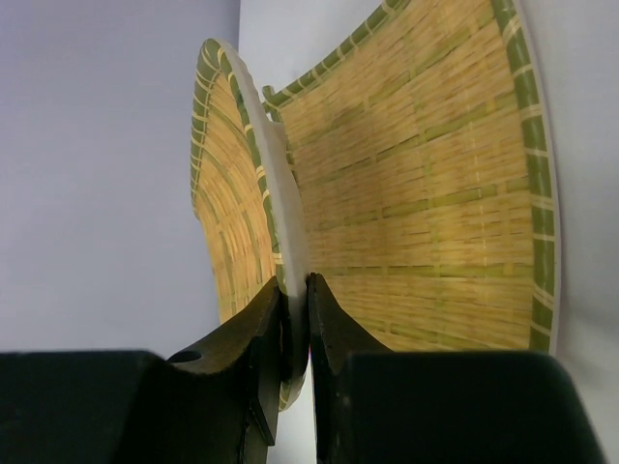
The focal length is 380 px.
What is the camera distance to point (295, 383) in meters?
0.122

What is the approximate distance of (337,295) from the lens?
27.0 cm

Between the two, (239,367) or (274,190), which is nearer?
(239,367)

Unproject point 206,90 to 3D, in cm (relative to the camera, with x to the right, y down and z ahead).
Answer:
(-5.1, -7.0, 18.3)

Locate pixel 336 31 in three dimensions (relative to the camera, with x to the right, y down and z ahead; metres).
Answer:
(0.016, -0.135, 0.251)

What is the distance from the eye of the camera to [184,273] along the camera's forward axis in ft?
1.780

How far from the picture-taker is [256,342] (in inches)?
3.32

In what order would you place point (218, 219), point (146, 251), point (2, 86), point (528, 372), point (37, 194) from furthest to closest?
point (146, 251), point (37, 194), point (2, 86), point (218, 219), point (528, 372)

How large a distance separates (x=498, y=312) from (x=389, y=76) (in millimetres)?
132

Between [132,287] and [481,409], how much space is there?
55.4 cm

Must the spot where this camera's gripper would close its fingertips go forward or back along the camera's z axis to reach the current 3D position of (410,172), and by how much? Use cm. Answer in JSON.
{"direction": "forward", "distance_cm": 4.8}

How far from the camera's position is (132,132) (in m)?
0.451

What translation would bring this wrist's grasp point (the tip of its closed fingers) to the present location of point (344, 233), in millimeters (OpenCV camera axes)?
(28, -20, 108)

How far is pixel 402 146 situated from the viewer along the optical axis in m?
0.201

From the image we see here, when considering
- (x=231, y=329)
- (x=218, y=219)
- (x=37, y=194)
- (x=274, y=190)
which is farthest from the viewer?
(x=37, y=194)

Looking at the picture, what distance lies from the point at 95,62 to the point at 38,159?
0.124 metres

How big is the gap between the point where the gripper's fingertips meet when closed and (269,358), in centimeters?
4.8

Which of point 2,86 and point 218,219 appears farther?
point 2,86

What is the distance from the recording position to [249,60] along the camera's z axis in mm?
402

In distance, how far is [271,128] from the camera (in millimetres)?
135

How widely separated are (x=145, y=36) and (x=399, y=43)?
0.347 meters

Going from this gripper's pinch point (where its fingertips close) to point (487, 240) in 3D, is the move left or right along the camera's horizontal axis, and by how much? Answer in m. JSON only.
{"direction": "right", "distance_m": 0.078}

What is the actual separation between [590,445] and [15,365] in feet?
0.155

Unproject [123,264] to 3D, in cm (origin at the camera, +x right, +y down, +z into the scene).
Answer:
(-24.8, 3.9, 50.1)

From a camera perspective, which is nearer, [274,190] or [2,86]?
[274,190]

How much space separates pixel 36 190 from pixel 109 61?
169 millimetres

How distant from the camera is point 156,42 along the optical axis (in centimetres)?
42.9
